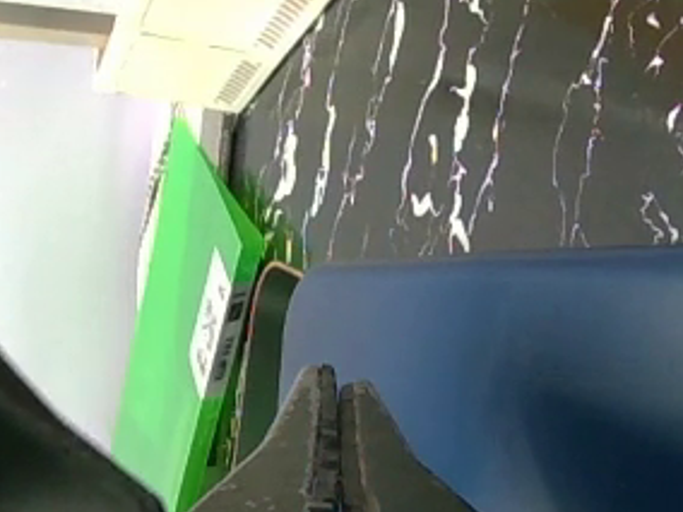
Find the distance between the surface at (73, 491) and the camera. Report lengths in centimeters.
22.7 centimeters
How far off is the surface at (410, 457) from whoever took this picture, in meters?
0.106 meters
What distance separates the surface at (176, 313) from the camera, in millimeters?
604 millimeters
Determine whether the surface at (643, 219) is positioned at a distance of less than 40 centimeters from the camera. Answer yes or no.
Yes
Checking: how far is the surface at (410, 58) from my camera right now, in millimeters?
358 millimeters
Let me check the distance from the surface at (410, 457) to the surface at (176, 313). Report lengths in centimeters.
51.2 centimeters
